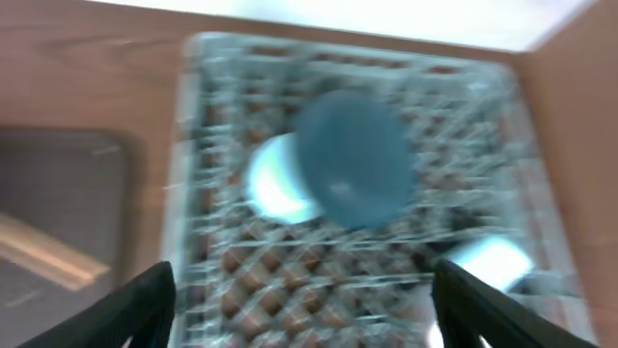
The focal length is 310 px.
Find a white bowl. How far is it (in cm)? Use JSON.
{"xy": [275, 179], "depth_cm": 37.2}
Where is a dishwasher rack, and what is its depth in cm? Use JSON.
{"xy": [319, 280], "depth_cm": 42.0}
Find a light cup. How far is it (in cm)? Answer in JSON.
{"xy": [492, 261], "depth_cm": 38.6}
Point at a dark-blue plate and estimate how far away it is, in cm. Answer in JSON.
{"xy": [352, 159], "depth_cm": 37.6}
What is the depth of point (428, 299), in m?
0.396
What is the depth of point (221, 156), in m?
0.456
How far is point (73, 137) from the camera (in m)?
0.434
